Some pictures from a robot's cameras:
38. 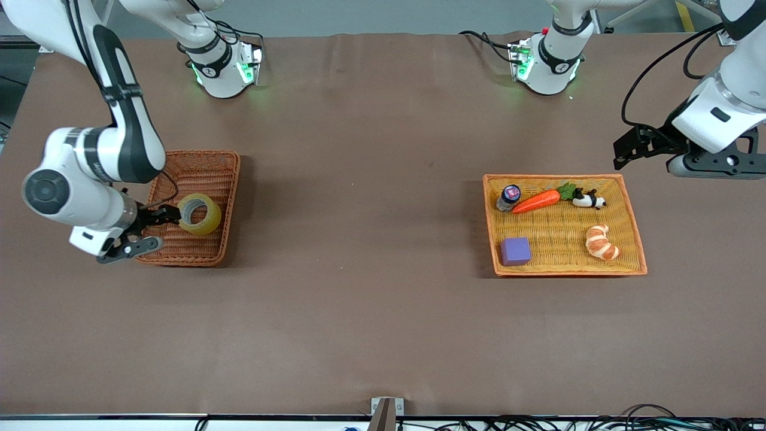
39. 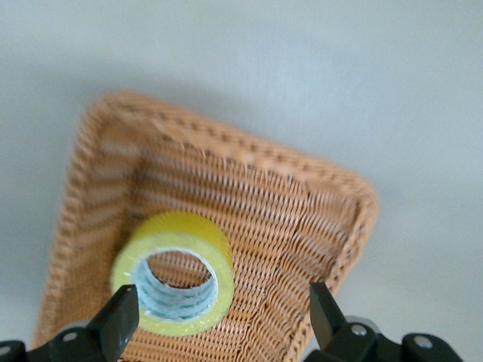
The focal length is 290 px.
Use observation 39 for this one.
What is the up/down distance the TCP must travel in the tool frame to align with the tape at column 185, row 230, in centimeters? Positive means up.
0.7
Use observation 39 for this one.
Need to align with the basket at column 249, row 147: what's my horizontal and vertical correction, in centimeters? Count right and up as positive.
[1.6, 7.9]
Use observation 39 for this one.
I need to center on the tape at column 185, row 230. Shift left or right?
left
